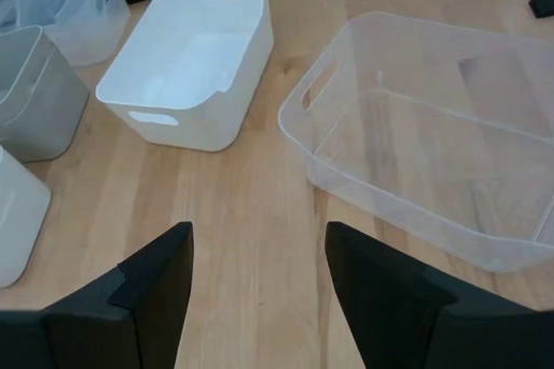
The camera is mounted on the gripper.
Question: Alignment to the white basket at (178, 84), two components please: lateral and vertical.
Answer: left: 7.5cm, then up: 1.9cm

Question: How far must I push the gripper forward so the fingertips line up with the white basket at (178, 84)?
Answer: 35.9cm

